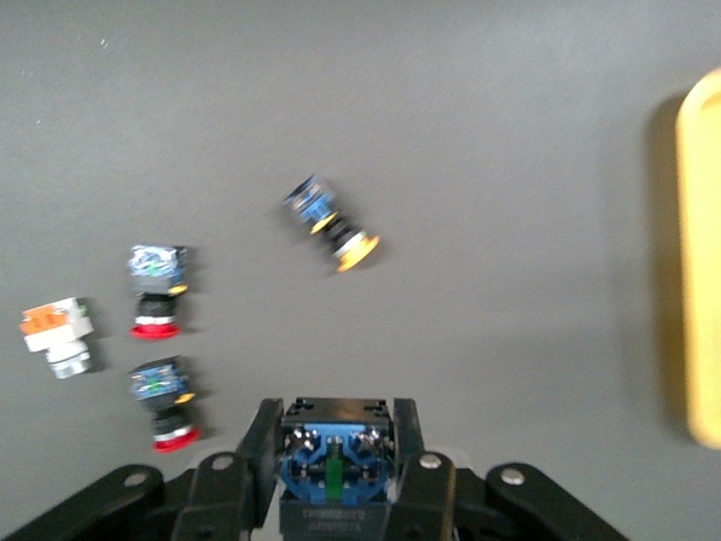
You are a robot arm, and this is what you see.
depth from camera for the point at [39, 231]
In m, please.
0.394
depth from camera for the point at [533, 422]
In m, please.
0.444
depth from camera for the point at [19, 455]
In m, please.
0.422
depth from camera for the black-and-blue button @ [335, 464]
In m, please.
0.138
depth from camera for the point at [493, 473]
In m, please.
0.111
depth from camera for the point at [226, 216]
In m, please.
0.401
